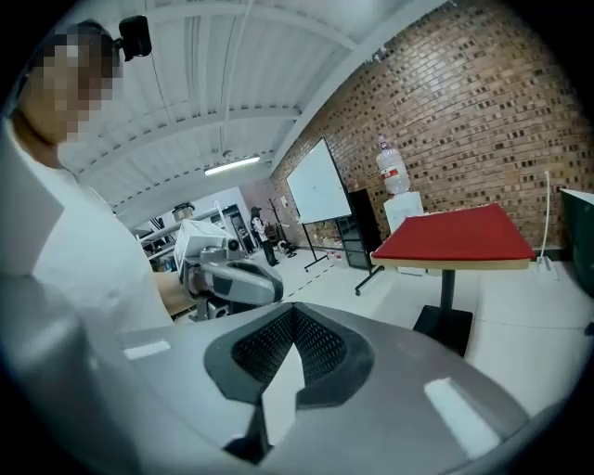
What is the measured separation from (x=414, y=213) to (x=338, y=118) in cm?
161.1

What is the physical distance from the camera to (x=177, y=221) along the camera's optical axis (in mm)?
2442

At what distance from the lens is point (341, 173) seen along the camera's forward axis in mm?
2013

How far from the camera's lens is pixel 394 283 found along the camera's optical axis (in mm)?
1294

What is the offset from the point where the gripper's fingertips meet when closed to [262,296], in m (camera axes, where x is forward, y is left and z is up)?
(0.035, 0.029, -0.013)

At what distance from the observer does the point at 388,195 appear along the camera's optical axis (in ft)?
5.027

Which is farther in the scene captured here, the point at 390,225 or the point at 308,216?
the point at 308,216

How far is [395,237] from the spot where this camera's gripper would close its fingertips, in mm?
782

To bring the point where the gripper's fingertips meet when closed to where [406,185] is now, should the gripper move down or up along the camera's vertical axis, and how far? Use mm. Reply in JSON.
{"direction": "up", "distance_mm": 542}

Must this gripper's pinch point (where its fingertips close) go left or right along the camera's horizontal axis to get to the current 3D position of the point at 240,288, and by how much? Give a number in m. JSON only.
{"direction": "left", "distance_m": 0.055}

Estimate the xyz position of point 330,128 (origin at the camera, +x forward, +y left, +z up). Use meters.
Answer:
(1.769, -0.517, 1.591)

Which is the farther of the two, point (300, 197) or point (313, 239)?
point (313, 239)

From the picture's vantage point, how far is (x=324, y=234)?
233.2 cm

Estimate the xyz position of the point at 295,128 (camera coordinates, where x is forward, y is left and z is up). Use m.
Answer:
(2.352, 0.011, 2.079)

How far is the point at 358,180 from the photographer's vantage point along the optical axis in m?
1.804

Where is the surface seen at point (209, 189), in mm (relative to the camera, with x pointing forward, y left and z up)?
(3113, 2179, 1142)

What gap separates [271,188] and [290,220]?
4.266 feet

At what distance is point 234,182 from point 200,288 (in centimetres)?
384.8

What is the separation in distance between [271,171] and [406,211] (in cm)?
368.6

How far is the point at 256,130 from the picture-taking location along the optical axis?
93.23 inches

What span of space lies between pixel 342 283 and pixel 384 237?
2.880 feet

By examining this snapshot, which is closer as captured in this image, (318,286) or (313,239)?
(318,286)

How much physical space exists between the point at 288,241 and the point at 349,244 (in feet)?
10.124

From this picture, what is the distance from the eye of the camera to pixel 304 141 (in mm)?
2324

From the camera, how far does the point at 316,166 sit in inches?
61.83

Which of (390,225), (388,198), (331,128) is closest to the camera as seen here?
(390,225)

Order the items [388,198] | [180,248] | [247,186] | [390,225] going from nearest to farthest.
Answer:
[180,248], [390,225], [388,198], [247,186]
